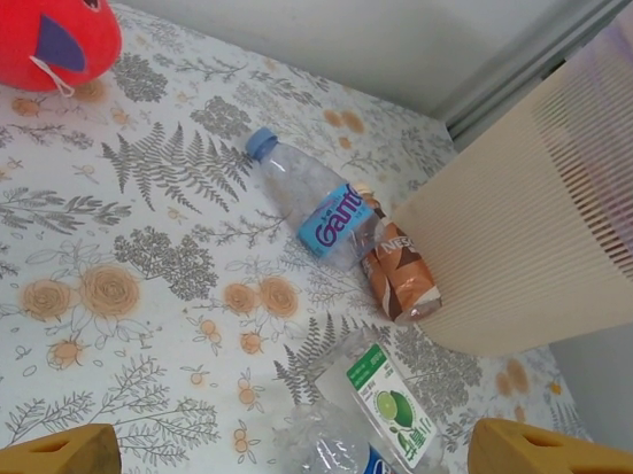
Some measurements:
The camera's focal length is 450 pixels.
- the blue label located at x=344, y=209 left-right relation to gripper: right
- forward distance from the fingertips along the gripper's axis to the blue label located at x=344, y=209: 33 centimetres
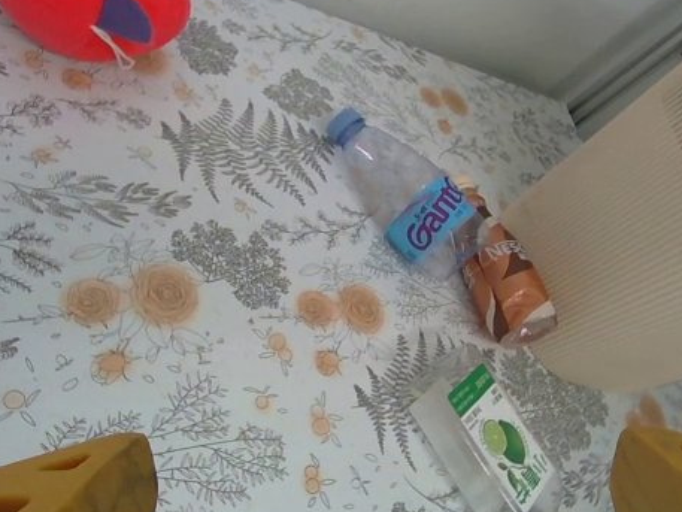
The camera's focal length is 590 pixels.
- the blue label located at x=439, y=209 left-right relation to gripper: right
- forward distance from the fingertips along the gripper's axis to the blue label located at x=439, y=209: 35 centimetres
